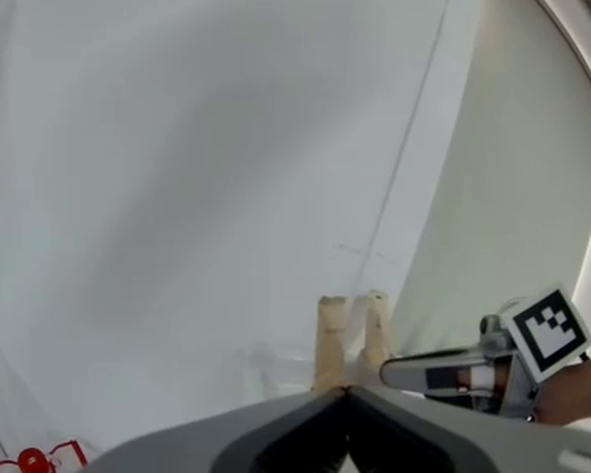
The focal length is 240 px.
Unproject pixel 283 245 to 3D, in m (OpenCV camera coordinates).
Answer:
(-0.019, 0.013, 0.372)

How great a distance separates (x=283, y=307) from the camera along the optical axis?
0.380 metres

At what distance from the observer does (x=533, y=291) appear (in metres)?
0.701

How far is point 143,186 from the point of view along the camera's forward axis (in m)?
0.337

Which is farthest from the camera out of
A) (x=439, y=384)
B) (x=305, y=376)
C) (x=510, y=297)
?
(x=510, y=297)

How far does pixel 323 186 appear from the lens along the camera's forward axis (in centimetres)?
37.3

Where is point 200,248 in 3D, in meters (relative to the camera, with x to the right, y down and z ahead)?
(-0.141, 0.016, 0.355)

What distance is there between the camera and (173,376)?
361 millimetres

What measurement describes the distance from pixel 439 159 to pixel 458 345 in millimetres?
639

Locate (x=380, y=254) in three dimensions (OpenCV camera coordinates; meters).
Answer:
(0.147, 0.030, 0.397)

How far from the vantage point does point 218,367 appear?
0.371 m

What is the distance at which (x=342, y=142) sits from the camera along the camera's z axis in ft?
1.212

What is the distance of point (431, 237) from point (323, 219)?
15.00 inches

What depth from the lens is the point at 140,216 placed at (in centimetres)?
33.9

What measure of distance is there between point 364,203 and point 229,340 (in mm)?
317

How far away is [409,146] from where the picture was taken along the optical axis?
1.262ft

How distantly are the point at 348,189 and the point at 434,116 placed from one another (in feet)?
0.748

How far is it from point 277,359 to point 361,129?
39.3cm

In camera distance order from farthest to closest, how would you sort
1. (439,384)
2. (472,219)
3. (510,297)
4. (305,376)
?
1. (510,297)
2. (472,219)
3. (305,376)
4. (439,384)

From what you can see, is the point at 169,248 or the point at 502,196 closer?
the point at 169,248

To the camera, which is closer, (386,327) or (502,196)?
(386,327)

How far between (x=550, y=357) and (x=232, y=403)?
0.476 meters
